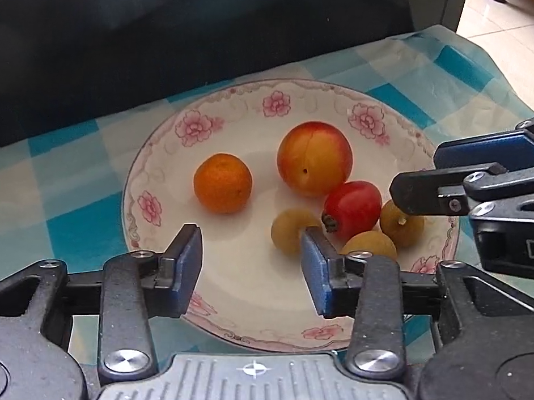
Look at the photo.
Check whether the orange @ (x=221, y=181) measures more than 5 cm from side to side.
Nope.
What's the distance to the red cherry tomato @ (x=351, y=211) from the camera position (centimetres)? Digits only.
20.3
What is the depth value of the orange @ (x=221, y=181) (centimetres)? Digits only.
21.8
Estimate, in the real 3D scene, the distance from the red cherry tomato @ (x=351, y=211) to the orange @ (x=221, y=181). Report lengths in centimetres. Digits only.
6.8
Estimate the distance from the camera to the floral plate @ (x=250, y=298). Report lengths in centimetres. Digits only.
19.3
